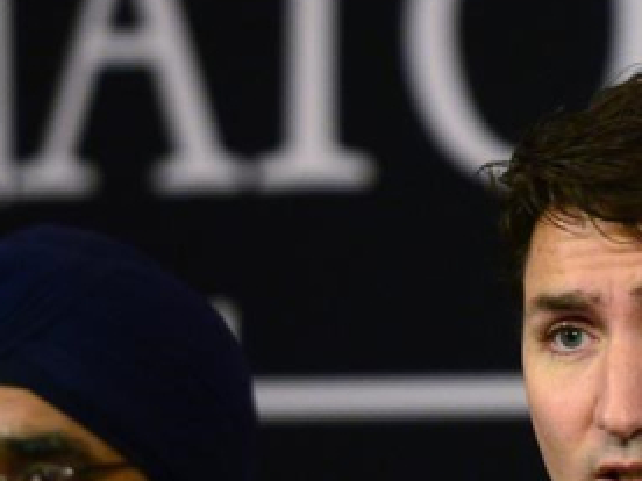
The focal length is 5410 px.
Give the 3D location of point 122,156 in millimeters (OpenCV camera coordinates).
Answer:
(-307, -129, 8357)

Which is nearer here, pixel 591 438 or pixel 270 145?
pixel 591 438

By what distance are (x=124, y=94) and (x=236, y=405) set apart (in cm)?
197

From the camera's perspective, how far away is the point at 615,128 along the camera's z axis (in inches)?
187

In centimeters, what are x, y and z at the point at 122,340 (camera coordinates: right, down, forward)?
(-23, 12, 626)

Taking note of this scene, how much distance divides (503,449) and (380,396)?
0.23 metres

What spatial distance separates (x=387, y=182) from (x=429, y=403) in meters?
0.34

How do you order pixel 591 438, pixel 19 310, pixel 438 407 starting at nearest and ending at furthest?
1. pixel 591 438
2. pixel 19 310
3. pixel 438 407

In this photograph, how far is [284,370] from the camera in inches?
323

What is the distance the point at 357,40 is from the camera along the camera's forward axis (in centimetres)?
820

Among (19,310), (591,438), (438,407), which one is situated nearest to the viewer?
(591,438)

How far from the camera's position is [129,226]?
833 cm

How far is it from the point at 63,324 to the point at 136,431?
5.9 inches

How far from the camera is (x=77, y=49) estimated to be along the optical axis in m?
8.39

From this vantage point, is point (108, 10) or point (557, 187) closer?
point (557, 187)

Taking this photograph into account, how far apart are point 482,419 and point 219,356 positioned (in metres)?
1.67

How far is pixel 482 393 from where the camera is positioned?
805 centimetres

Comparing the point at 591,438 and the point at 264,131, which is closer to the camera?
the point at 591,438

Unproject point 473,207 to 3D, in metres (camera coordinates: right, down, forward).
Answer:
(0.23, -0.05, 8.11)

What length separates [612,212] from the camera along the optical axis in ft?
15.2

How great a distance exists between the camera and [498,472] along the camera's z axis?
803cm

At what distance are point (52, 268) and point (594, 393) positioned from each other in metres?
1.81

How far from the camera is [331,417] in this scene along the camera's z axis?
26.9 ft
